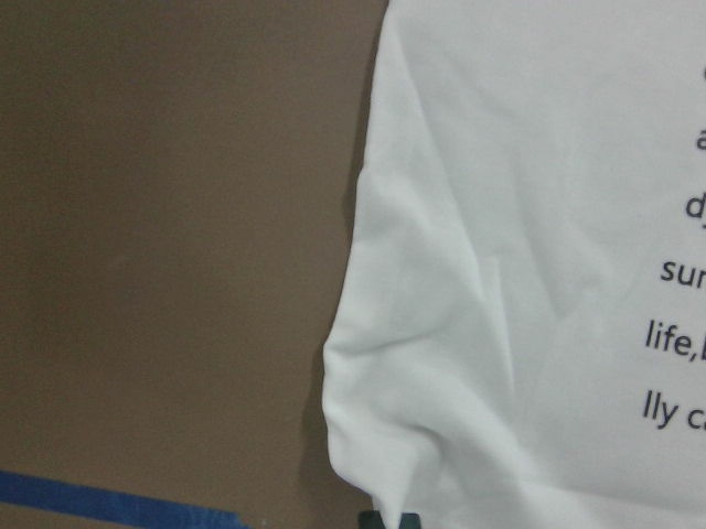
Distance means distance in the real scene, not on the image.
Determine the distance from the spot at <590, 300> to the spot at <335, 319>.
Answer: 8.5 centimetres
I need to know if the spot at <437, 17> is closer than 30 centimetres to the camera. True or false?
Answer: true
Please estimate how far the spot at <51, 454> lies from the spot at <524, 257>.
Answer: 16.5 centimetres
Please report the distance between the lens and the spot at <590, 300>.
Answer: 17.1 centimetres
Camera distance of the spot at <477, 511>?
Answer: 16.7 centimetres
